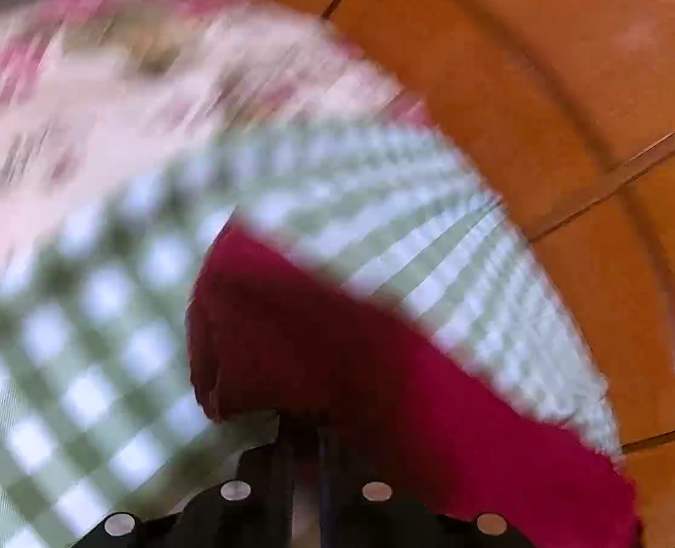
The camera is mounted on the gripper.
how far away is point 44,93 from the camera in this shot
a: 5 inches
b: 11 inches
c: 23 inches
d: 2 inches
a
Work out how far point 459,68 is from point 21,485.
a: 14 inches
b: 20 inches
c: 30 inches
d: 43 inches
b
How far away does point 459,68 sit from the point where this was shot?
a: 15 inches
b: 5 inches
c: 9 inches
a
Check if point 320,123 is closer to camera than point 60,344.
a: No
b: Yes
a
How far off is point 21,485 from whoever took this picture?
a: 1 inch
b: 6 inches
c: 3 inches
c
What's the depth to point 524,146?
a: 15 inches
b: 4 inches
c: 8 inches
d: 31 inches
a
